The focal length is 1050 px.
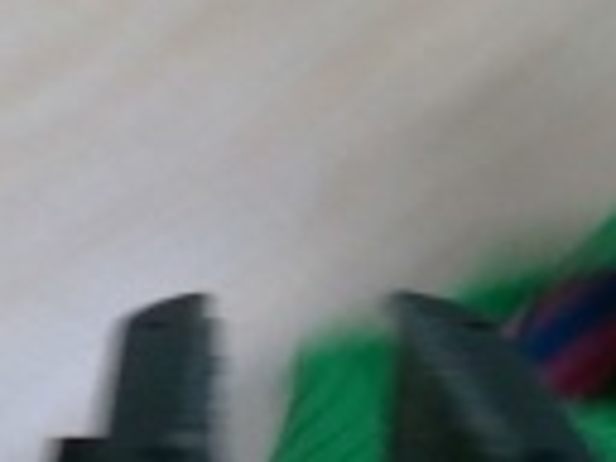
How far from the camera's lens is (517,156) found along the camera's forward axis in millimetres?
262

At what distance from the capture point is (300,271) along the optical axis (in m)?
0.216

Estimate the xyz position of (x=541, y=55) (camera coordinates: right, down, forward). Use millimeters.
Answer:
(61, -46, 291)

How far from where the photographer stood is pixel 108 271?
199 mm

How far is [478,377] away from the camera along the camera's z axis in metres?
0.091

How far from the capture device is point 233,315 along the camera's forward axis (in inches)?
8.00

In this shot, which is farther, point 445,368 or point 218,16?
point 218,16

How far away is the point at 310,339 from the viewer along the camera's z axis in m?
0.207

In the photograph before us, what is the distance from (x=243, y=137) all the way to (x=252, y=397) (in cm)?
6.6

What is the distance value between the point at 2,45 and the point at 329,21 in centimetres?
8.4

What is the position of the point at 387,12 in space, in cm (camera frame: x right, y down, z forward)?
(2.0, -5.6, 27.9)

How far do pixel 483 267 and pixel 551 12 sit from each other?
0.103 m

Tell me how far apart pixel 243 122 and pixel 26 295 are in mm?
70

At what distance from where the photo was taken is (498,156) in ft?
0.850

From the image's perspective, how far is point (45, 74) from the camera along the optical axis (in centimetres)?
22.6

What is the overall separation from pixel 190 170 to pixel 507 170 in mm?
80

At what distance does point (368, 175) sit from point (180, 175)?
1.76 inches

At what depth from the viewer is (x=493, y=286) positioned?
0.745 feet

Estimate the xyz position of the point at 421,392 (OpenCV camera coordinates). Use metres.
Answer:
(0.010, 0.015, 0.095)
